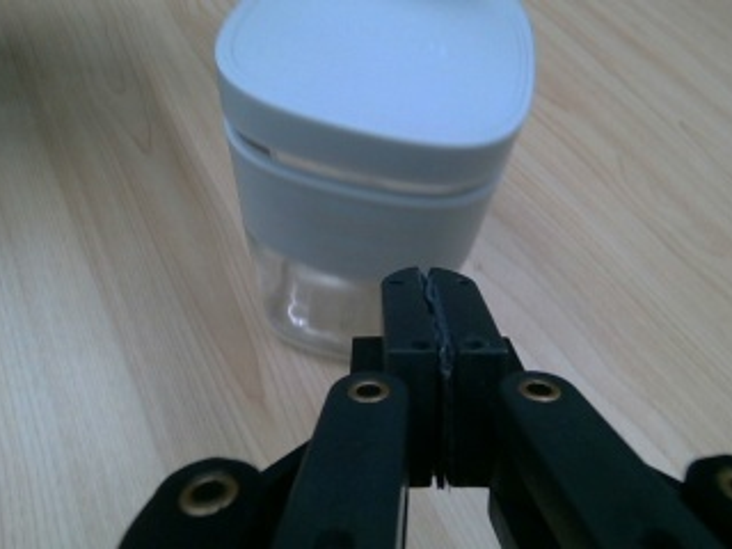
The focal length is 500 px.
Using depth, how far is point [351, 438] from point [24, 490]?
(a) 7.7 cm
(b) 16.5 cm
b
the depth at point [24, 490]?
(a) 9.7 cm
(b) 53.0 cm
(c) 17.0 cm
(d) 30.0 cm
c
the depth at point [177, 170]?
(a) 25.0 cm
(b) 15.6 cm
(c) 9.7 cm
(d) 6.1 cm
a
Checking: how far is point [202, 440] from point [106, 156]?
(a) 33.7 cm
(b) 15.3 cm
(c) 73.9 cm
b
Which of point [106, 156] and point [126, 447] is at the greater distance from the camera?
(a) point [126, 447]
(b) point [106, 156]
b
Say the depth of point [239, 508].
(a) 46.8 cm
(b) 5.4 cm
(c) 22.8 cm
(d) 11.1 cm
b
Is point [202, 440] at less than 40 cm from the camera?
(a) No
(b) Yes
b
